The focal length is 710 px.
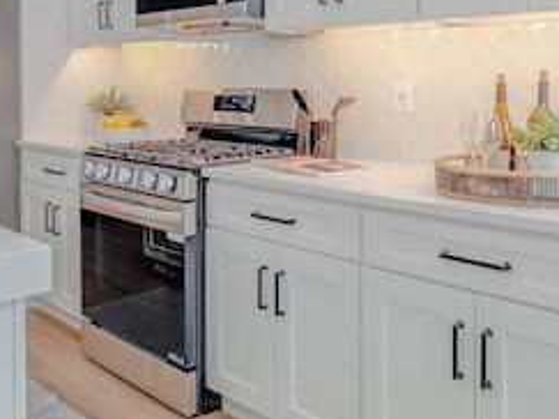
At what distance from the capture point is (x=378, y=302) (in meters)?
2.04

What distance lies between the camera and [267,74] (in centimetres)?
306

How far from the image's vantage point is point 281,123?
116 inches

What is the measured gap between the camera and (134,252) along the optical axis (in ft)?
9.15

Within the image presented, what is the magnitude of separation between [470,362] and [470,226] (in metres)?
0.33

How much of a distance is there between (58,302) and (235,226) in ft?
4.93

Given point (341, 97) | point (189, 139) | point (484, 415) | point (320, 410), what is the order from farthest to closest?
point (189, 139)
point (341, 97)
point (320, 410)
point (484, 415)

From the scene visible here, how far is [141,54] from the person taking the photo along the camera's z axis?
3.79 metres

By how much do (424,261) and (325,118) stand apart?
1042 mm

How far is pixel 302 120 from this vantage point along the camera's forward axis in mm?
2856

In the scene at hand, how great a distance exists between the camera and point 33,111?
3.63 metres

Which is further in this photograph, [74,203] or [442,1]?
[74,203]

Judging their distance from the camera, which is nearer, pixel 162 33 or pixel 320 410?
pixel 320 410

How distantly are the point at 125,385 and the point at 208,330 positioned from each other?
527 millimetres

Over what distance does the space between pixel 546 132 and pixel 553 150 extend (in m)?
0.05

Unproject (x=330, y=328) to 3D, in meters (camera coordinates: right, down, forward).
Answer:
(0.14, 0.34, 2.19)

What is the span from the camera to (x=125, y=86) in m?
3.93

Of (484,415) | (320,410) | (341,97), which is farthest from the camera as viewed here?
(341,97)

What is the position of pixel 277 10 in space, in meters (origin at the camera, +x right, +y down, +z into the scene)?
(-0.01, -0.73, 2.53)

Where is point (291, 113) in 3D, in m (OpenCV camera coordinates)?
(0.04, -0.40, 2.91)

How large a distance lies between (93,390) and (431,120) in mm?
1650

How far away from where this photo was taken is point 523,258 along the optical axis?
1719mm
